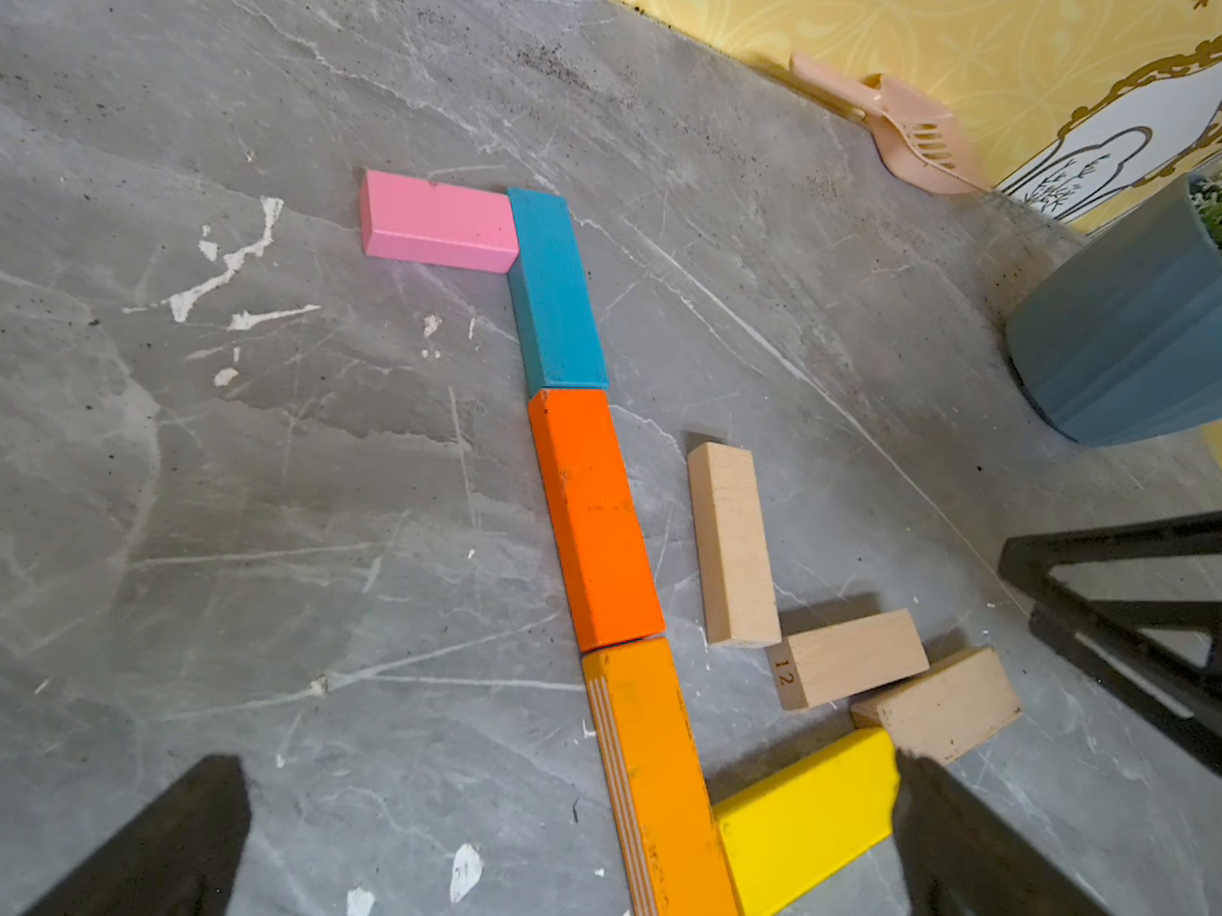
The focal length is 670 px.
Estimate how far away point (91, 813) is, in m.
0.16
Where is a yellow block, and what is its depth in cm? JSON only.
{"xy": [799, 822], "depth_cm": 22.4}
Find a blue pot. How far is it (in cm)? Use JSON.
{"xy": [1142, 331], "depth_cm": 38.0}
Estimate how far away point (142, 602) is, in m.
0.18
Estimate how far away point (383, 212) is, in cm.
24.8
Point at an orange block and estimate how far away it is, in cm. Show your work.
Pixel: (666, 835)
Endpoints: (616, 823), (708, 802)
Apparent size = √((708 - 616)² + (823 - 802)²) = 94 px
Actual size ≈ 3.1 cm
Distance from the camera = focal length × actual size / apparent size = 670 × 3.1 / 94 = 22.1 cm
